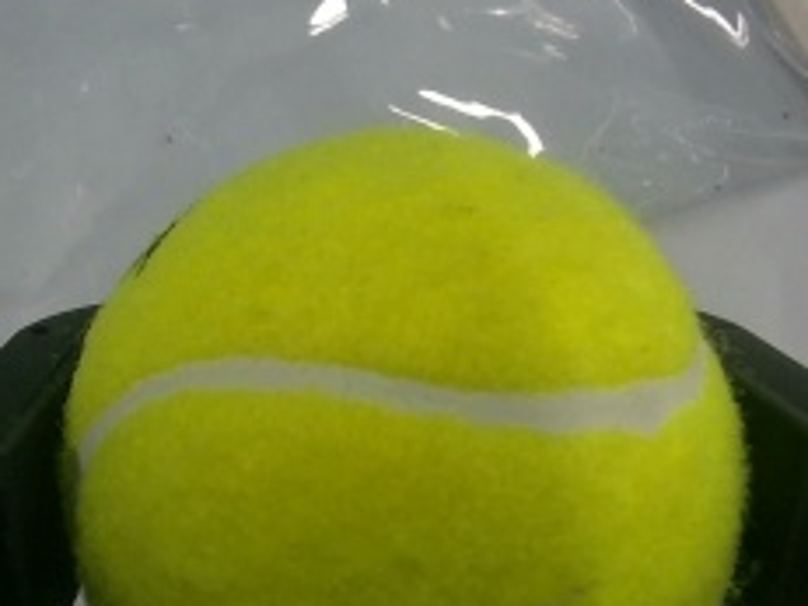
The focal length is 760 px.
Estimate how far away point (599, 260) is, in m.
0.068
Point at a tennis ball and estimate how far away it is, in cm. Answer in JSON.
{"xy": [404, 450], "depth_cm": 6.0}
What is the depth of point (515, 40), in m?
0.212
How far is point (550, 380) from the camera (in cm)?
6.1
